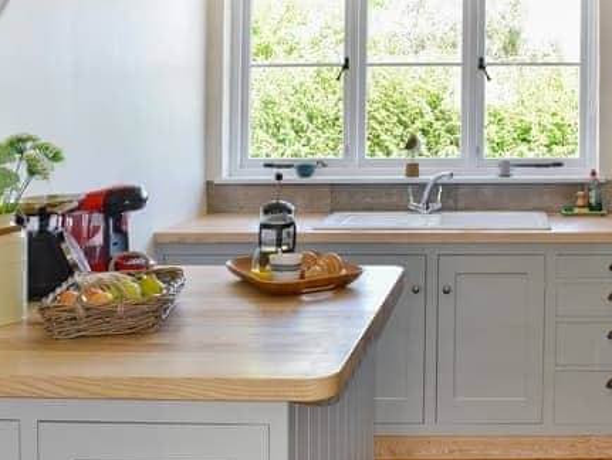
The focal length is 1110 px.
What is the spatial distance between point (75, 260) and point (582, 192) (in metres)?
2.79

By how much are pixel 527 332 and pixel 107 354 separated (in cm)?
245

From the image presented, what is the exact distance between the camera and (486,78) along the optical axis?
4887 mm

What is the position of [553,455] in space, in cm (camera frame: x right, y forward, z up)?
(96, 424, -87)

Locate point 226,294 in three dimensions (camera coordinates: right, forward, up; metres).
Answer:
(-0.19, 2.70, -0.16)

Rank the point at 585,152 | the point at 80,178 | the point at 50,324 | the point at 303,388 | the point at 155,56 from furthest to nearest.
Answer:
1. the point at 585,152
2. the point at 155,56
3. the point at 80,178
4. the point at 50,324
5. the point at 303,388

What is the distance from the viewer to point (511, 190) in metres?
4.84

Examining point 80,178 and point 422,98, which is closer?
point 80,178

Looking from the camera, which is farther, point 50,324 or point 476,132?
point 476,132

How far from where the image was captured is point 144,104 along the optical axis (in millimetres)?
3902

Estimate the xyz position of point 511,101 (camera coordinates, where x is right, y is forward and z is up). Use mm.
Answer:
(909, 4898, 567)

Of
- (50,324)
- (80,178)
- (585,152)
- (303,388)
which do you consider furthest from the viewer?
(585,152)

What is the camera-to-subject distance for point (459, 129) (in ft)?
16.1

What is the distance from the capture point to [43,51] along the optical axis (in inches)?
119

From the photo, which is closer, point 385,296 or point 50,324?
point 50,324

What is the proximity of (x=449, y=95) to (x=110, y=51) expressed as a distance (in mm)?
1872

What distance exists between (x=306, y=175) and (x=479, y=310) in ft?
3.64

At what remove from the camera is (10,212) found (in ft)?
7.63

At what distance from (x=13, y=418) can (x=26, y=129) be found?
1.17m

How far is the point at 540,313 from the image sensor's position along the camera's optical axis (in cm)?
415

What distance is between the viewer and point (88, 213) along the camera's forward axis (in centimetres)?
281

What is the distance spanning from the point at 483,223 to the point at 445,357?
0.59 metres

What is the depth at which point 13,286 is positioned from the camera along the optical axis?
2.32m
